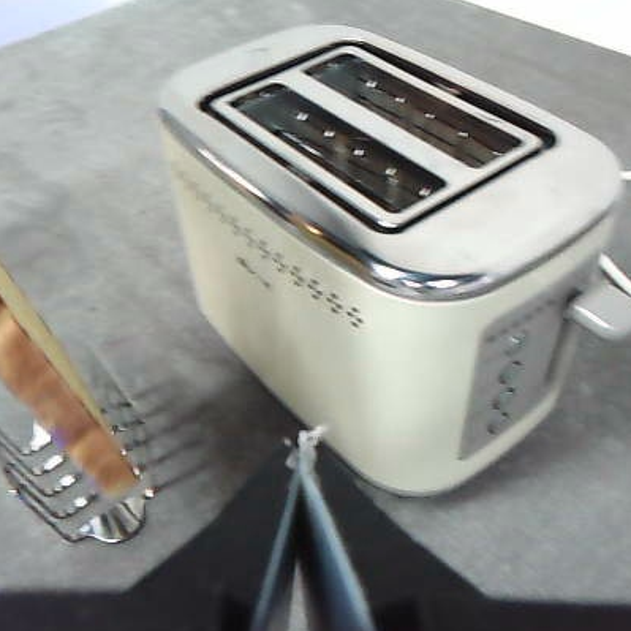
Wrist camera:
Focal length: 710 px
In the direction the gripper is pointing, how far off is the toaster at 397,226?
About 7.5 in
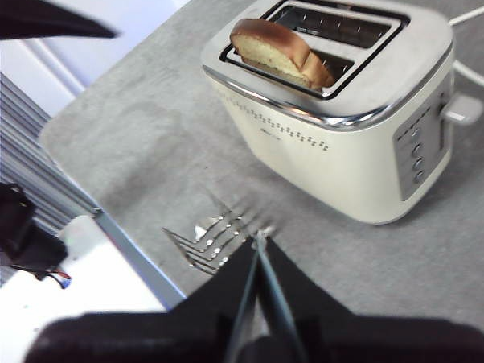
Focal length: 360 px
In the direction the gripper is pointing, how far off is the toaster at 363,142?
About 6.4 in
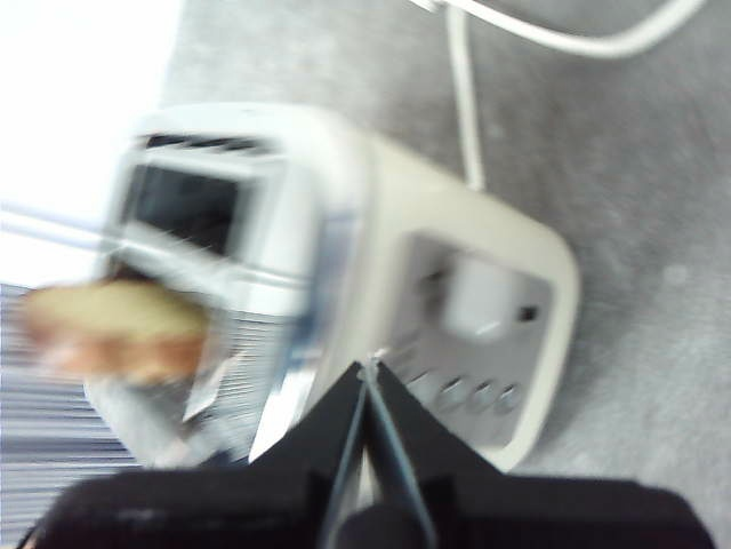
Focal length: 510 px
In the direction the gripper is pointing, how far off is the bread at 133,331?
About 2.8 in
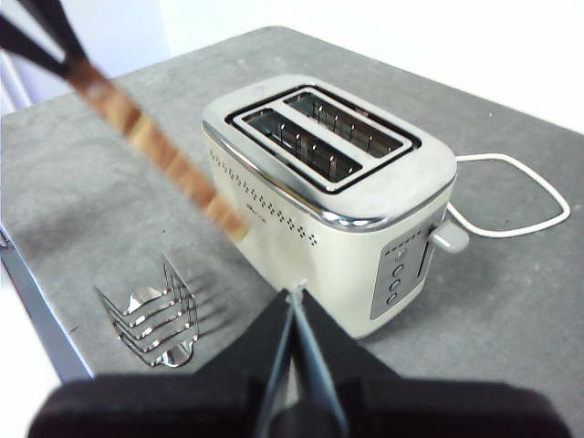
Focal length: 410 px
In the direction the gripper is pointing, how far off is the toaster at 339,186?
About 7.9 in
